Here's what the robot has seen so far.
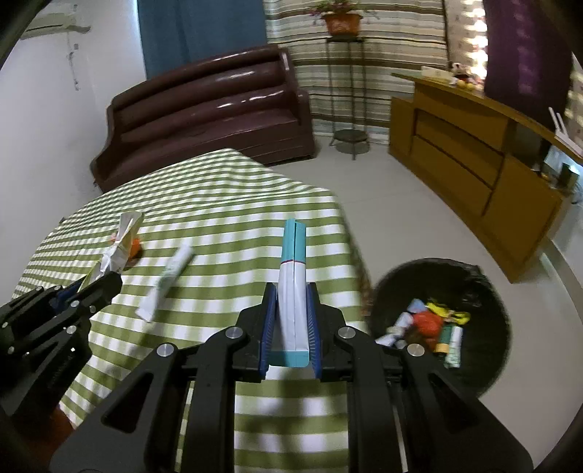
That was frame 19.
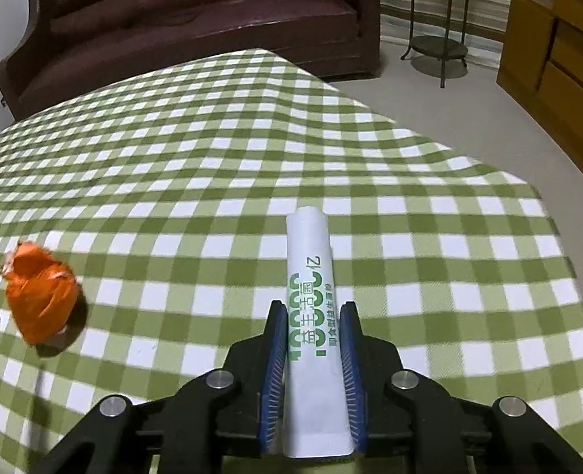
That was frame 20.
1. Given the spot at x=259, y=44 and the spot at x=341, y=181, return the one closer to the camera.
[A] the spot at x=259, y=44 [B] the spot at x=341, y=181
B
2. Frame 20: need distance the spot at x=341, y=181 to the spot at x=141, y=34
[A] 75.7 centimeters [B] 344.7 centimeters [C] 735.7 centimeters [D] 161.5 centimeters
D
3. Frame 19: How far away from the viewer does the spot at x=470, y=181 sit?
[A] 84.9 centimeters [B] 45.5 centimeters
A
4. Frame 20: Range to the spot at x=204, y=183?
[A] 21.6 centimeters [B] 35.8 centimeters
A
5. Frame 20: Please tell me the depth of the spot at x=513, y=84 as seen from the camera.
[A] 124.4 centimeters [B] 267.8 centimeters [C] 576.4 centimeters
A
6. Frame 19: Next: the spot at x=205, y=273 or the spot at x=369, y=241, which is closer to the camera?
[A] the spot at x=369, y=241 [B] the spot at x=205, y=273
B
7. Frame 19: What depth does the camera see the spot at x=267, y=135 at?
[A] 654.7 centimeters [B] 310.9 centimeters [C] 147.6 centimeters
C
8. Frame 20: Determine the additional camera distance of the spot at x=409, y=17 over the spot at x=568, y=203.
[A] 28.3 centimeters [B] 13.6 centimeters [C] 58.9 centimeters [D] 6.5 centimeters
C
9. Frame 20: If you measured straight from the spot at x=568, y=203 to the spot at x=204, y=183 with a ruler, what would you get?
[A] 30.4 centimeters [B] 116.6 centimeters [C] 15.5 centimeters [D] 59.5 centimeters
B
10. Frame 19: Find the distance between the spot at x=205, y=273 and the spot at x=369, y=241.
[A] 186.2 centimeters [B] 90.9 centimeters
B
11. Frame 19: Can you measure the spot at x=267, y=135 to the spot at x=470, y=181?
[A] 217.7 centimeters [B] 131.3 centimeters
B
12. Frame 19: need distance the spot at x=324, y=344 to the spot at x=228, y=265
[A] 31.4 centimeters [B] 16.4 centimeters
B
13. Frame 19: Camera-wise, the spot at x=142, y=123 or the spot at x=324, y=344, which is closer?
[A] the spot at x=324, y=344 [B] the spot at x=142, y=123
A
